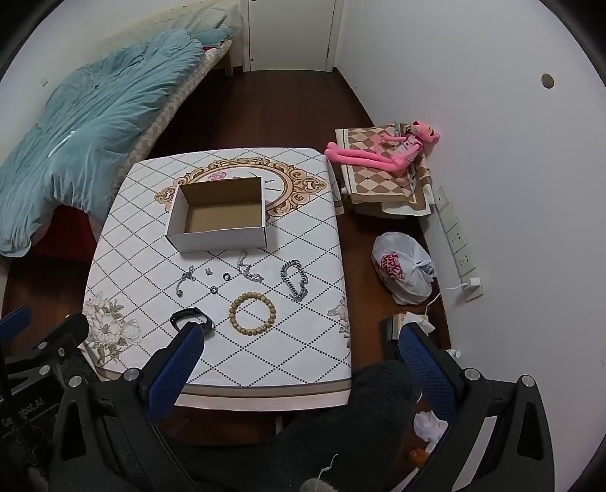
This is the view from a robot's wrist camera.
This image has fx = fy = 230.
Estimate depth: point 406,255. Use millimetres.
781 mm.
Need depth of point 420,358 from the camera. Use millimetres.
85 mm.
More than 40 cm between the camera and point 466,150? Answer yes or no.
Yes.
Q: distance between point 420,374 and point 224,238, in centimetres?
37.3 cm.
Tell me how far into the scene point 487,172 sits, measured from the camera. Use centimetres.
50.9 cm.
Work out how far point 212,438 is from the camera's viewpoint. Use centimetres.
59.3 cm.
